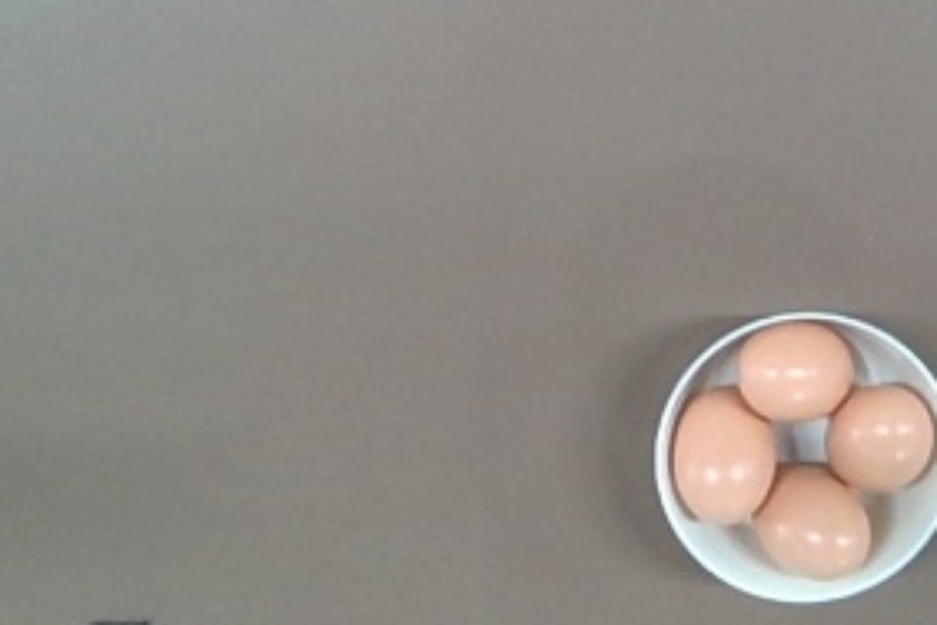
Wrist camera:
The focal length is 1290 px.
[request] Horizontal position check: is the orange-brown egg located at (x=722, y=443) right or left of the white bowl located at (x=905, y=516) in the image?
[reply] Left.
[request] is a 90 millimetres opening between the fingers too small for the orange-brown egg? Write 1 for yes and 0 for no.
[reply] 0
